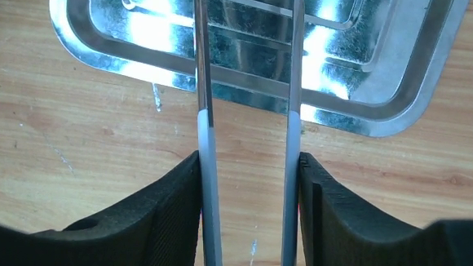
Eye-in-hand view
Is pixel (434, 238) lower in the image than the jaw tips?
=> Yes.
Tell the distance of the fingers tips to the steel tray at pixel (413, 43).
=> ~154 mm.
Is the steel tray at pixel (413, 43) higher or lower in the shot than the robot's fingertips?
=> Higher.
